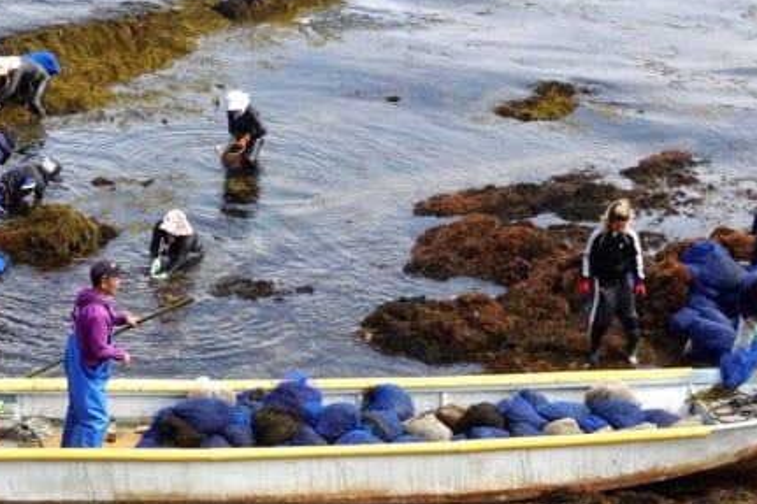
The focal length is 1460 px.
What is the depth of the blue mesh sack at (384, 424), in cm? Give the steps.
Edge pixels: (362, 422), (401, 422)
Physical size ~ 32.3 cm
Apparent size = 401 - 362 = 39 px
Distance from the camera = focal length * physical size / apparent size = 1460 * 32.3 / 39 = 1209.2 cm
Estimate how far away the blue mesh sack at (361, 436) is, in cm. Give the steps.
Edge pixels: (334, 442), (382, 440)
Physical size ~ 39.0 cm
Apparent size = sqrt((382 - 334)**2 + (442 - 440)**2) = 48 px
Distance from the camera = focal length * physical size / apparent size = 1460 * 39.0 / 48 = 1186.2 cm
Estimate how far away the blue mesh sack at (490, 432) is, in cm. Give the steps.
Edge pixels: (467, 433), (509, 433)
Physical size ~ 34.3 cm
Apparent size = 509 - 467 = 42 px
Distance from the camera = focal length * physical size / apparent size = 1460 * 34.3 / 42 = 1192.3 cm
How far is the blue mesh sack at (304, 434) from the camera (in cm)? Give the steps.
Edge pixels: (287, 440), (326, 440)
Physical size ~ 32.1 cm
Apparent size = 326 - 287 = 39 px
Distance from the camera = focal length * physical size / apparent size = 1460 * 32.1 / 39 = 1201.7 cm
